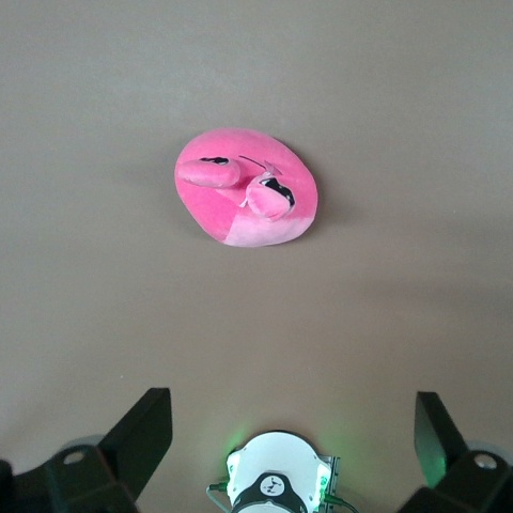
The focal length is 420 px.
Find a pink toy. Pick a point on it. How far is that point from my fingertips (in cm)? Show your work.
Where the fingertips would meet: pixel (293, 417), depth ≈ 16.4 cm
Pink toy: pixel (244, 186), depth ≈ 45.2 cm
Forward = object depth - fingertip depth = 45.2 - 16.4 = 28.8 cm
Right of the fingertips ≈ -7.2 cm
Down from the fingertips ≈ -14.4 cm
Distance = √(forward² + right² + down²) = √(28.8² + (-7.2)² + (-14.4)²) = 33.0 cm
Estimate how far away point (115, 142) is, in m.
0.593
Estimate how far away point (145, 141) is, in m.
0.590
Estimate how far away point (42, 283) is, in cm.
66.0
